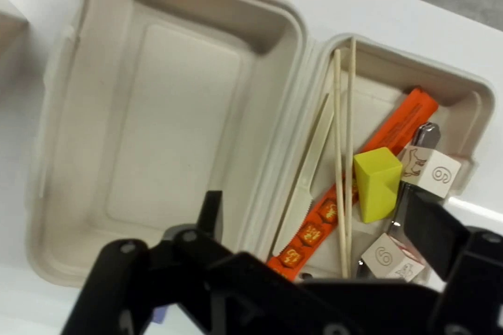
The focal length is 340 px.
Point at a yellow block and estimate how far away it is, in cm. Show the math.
Location: (378, 165)
Opposite edges: (358, 187), (399, 181)
Apparent size = √((399 - 358)² + (187 - 181)²) = 41 px
Real size ≈ 3.2 cm
Depth = focal length × real size / apparent size = 340 × 3.2 / 41 = 26.5 cm
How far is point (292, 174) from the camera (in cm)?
27.9
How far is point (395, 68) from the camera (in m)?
0.260
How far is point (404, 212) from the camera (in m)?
0.292
